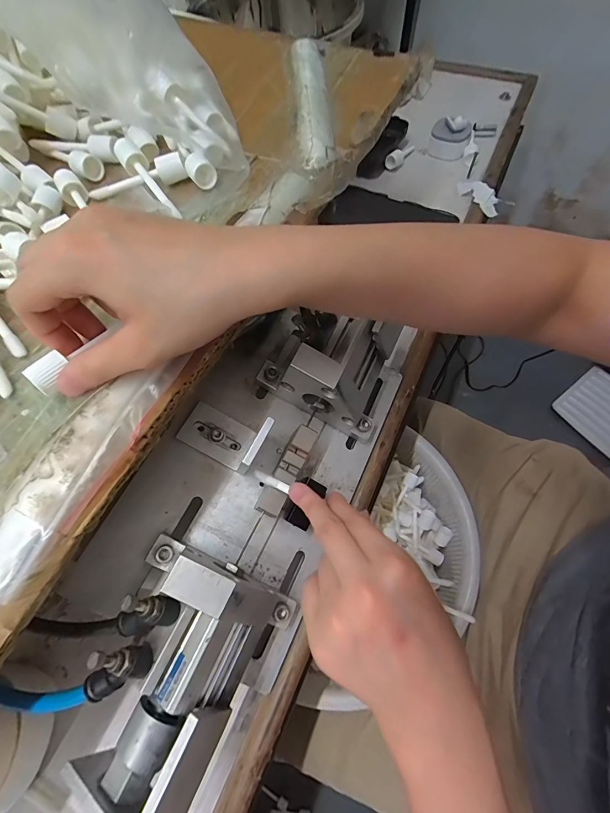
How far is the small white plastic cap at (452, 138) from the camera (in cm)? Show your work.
Opposite edges: (428, 138), (471, 138)
Real size ≈ 5.9 cm
Size in the image = 471 - 428 = 43 px
Focal length ≈ 360 px
Depth = focal length × real size / size in the image = 360 × 5.9 / 43 = 49.4 cm
